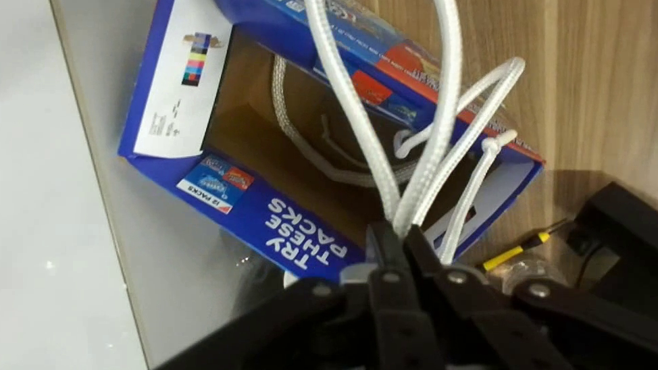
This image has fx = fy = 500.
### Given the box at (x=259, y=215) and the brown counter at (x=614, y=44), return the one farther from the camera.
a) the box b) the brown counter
b) the brown counter

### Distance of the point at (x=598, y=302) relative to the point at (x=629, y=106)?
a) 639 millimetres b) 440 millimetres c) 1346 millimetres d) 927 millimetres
b) 440 millimetres

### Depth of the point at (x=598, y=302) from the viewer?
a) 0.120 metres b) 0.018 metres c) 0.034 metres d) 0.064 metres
a) 0.120 metres

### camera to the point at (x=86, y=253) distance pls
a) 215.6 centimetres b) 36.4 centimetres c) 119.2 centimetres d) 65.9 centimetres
b) 36.4 centimetres

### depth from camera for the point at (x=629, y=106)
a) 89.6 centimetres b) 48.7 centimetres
b) 48.7 centimetres

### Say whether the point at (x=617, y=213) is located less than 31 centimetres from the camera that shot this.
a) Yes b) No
b) No

